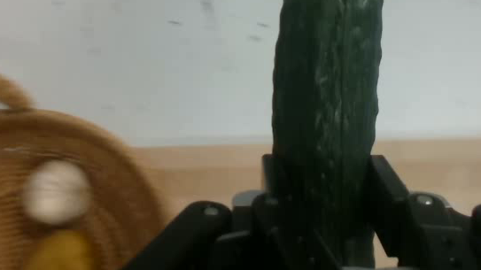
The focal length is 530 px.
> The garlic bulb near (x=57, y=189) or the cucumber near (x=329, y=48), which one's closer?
I'd say the cucumber.
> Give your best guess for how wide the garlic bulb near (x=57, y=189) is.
Looks like 4.7 cm.
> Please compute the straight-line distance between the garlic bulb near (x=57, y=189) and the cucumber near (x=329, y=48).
About 31.0 cm.
